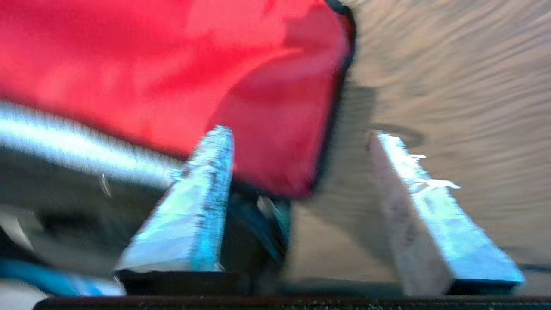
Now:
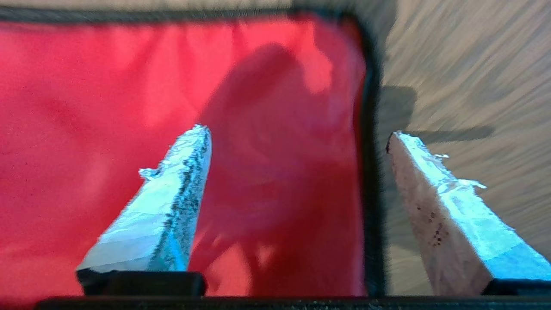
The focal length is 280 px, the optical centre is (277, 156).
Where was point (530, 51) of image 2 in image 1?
[445, 66]
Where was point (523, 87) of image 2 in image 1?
[437, 91]
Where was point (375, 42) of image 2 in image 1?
[356, 28]
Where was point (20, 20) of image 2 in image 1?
out of view
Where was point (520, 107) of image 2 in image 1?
[433, 106]
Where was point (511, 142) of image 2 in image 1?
[423, 131]
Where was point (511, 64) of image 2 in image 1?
[433, 72]
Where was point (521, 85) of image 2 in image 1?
[436, 89]
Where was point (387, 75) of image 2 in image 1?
[357, 55]
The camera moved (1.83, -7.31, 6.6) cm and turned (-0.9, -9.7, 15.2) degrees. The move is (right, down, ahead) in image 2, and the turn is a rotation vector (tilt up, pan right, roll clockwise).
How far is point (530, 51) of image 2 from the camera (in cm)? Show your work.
In image 1: (445, 66)
Lens distortion: small
With the camera's turn undone = (445, 66) rotated by (0.9, 9.7, -15.2) degrees = (482, -3)
Parallax in y = -3 − 51 = -54 px
Pixels from centre = -3 − 156 = -159 px
Depth = (focal length × move down − pixels from centre × move ahead) ÷ parallax = (280 × (-7.31) − (-159) × 6.6) ÷ (-54) = (-2046.8 − (-1049.4)) ÷ (-54) = -997.4 ÷ (-54) = 18.5 cm
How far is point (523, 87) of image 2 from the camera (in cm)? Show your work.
In image 1: (437, 91)
Lens distortion: small
With the camera's turn undone = (437, 91) rotated by (0.9, 9.7, -15.2) degrees = (480, 27)
Parallax in y = 27 − 87 = -60 px
Pixels from centre = 27 − 156 = -129 px
Depth = (focal length × move down − pixels from centre × move ahead) ÷ parallax = (280 × (-7.31) − (-129) × 6.6) ÷ (-60) = (-2046.8 − (-851.4)) ÷ (-60) = -1195.4 ÷ (-60) = 19.9 cm
